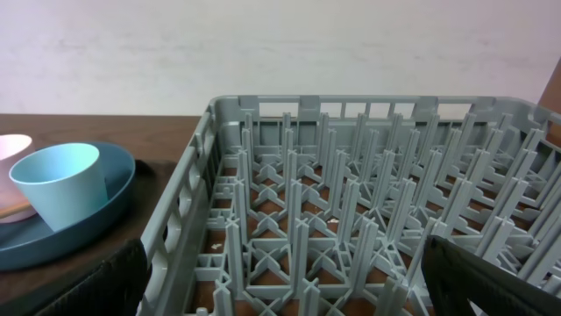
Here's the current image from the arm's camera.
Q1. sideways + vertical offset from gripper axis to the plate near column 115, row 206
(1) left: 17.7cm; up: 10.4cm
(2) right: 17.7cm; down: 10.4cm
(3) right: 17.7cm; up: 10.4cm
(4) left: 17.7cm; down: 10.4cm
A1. (4)

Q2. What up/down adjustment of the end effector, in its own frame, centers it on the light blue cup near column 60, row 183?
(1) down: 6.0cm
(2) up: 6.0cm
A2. (1)

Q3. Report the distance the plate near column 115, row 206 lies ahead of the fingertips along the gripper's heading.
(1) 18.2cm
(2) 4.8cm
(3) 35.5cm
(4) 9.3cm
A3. (1)

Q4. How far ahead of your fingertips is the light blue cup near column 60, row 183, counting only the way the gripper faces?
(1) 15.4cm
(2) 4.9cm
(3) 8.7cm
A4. (1)

